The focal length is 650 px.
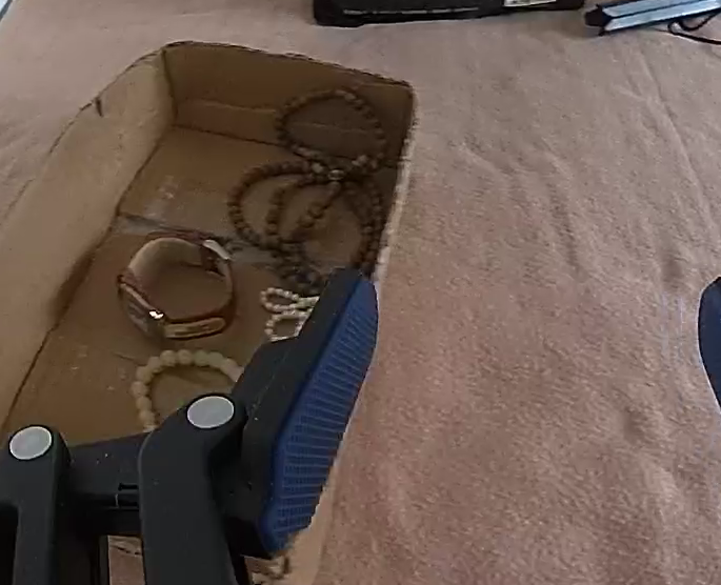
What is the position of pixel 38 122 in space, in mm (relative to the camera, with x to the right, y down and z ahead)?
(-232, -99, 407)

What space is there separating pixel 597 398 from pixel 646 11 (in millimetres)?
354

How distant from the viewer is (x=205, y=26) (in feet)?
1.566

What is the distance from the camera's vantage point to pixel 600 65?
442mm

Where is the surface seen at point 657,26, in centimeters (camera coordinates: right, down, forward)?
(25.1, -22.3, 47.8)

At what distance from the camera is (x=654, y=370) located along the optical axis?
29.1cm

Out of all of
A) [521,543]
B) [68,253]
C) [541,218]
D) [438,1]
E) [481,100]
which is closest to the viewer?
[521,543]

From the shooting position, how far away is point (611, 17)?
0.451 m

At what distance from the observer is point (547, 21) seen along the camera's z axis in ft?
1.573

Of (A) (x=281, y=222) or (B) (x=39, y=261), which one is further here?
(A) (x=281, y=222)

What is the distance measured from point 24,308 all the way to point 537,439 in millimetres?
245

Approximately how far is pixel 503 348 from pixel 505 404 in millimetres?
30

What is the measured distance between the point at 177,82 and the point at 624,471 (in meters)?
0.323

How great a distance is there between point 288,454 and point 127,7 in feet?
1.702

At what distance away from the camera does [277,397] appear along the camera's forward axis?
0.090 meters

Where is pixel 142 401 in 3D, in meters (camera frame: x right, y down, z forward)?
(-0.100, 0.053, 0.282)

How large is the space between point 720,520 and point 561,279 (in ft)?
0.491

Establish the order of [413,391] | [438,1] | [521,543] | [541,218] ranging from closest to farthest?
[521,543]
[413,391]
[541,218]
[438,1]

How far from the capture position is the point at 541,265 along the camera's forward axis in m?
0.335

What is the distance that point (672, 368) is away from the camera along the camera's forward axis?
291 millimetres

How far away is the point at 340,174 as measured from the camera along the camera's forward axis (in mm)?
351

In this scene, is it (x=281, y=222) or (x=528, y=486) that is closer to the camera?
(x=528, y=486)

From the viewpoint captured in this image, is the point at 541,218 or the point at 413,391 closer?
the point at 413,391
